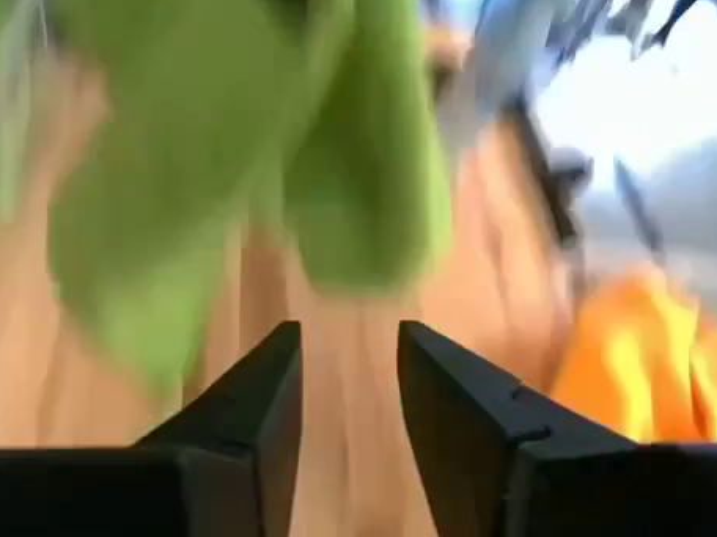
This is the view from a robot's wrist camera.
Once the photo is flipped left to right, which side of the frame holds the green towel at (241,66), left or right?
Right

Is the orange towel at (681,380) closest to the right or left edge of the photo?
Right

